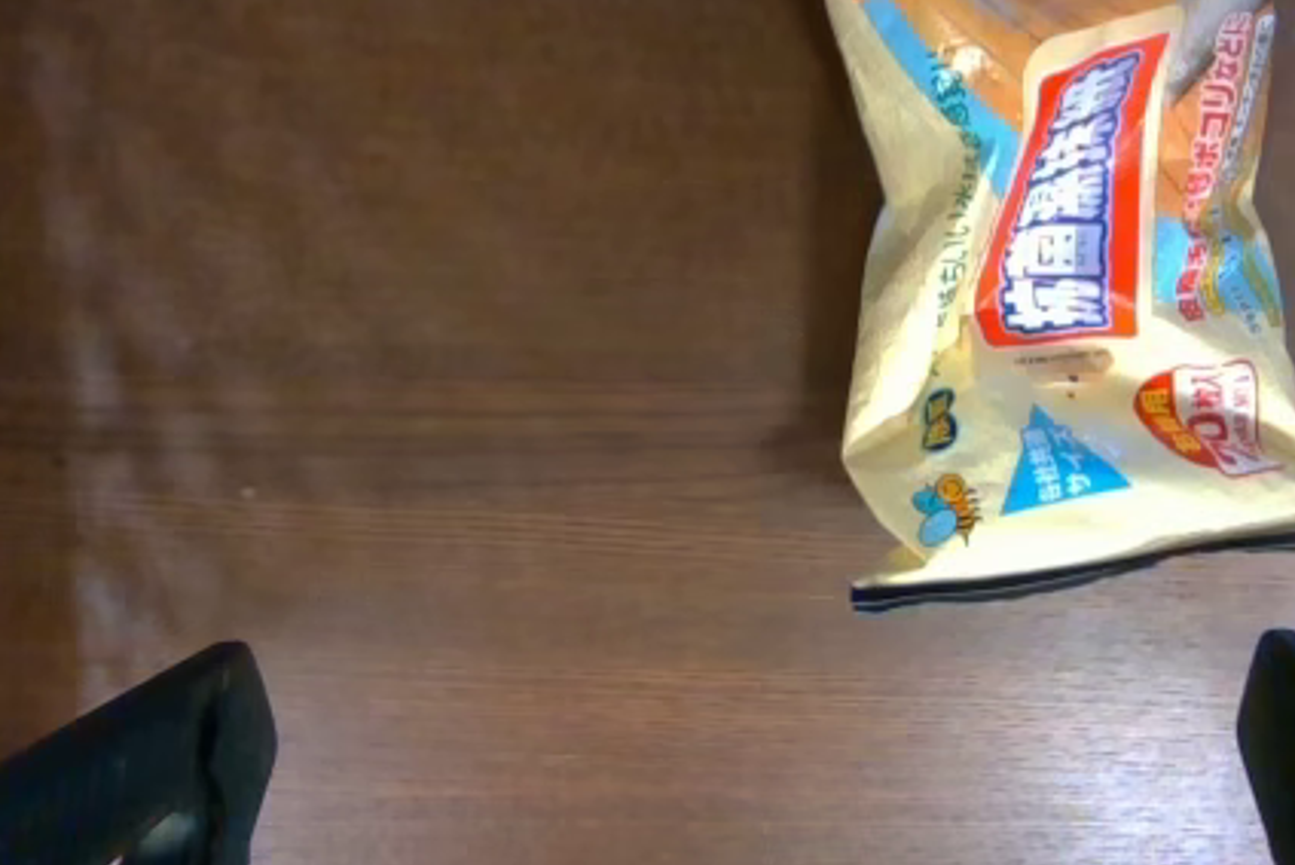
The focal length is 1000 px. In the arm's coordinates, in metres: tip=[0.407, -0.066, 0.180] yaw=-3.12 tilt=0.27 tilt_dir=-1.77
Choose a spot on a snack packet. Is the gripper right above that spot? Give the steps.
Snack packet: pixel (1076, 441)
Going straight down, the gripper lands at: (722, 333)
Error right in the image ~ 0.092 m
Error up in the image ~ -0.021 m
Image right, in the arm's axes = (cos(yaw), sin(yaw)) = (cos(-3.12), sin(-3.12)) = (-1.000, -0.022)
Image up, in the arm's axes = (-sin(yaw), cos(yaw)) = (0.022, -1.000)
Move = error right * image right + error up * image up = 0.092 * (-1.000, -0.022) + (-0.021) * (0.022, -1.000) = (-0.092, 0.019) m
Goal = tip + move = (0.407, -0.066) + (-0.092, 0.019) = (0.315, -0.047) m
Length of the move = sqrt((-0.092)**2 + 0.019**2) = 0.094 m
Lined up (within 0.02 m)? 0.094 >= 0.02, so no
